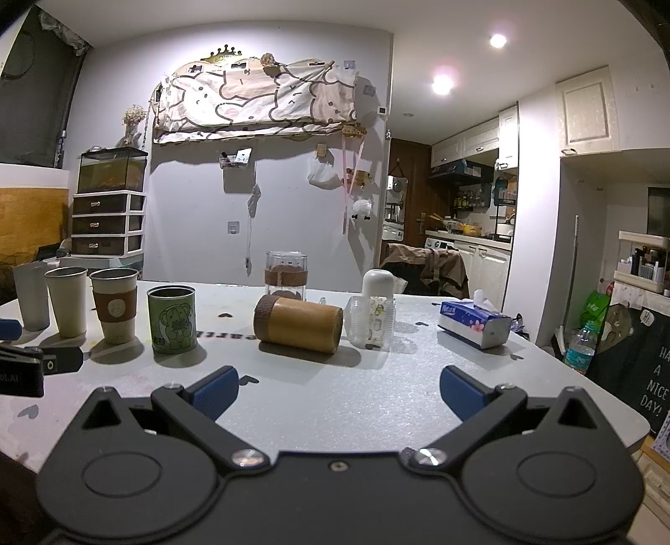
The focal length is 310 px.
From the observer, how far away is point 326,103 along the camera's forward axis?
3.666 ft

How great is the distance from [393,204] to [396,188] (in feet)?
0.581

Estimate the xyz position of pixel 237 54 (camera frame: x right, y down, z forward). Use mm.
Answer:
(-463, -1057, 1032)

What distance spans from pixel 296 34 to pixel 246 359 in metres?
1.419

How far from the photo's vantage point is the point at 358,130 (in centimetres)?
115.6

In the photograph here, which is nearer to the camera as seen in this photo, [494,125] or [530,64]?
[530,64]

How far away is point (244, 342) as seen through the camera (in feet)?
1.409

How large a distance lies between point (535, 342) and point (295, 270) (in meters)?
1.566

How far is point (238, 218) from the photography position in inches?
48.30

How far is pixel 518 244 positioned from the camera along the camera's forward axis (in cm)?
169.3

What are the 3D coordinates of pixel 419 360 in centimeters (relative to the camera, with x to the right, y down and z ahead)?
(10.8, 9.5, 42.1)

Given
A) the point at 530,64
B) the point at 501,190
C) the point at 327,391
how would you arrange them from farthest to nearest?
the point at 501,190, the point at 530,64, the point at 327,391

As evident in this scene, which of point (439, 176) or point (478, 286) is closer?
point (478, 286)

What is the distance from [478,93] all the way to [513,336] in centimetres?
182.1

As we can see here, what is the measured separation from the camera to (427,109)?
2.038m

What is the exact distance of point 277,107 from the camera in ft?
3.613

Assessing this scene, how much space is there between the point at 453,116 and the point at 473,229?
3.372ft

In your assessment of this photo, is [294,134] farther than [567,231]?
No

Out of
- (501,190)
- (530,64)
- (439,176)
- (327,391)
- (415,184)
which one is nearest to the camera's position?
(327,391)

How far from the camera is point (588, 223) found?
1.336m

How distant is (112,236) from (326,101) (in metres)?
1.023

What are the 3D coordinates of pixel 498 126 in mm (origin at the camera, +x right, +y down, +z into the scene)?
(1156, -1231, 1863)

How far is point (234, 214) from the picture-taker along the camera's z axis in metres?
1.220
